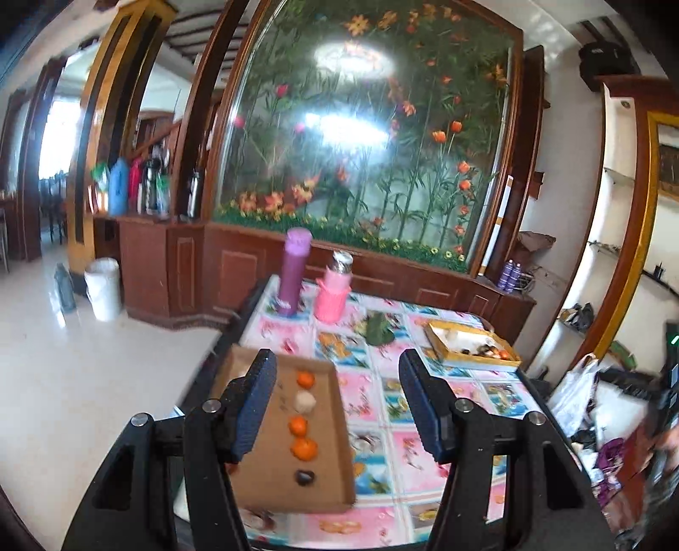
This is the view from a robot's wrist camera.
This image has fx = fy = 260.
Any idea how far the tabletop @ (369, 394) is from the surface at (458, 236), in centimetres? 149.5 cm
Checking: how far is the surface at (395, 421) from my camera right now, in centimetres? 42.9 cm
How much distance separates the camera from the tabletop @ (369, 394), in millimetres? 486 mm
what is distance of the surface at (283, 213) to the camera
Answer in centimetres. 148.2 cm
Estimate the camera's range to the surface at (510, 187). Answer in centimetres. 154.6 cm
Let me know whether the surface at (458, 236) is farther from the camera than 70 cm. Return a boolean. true
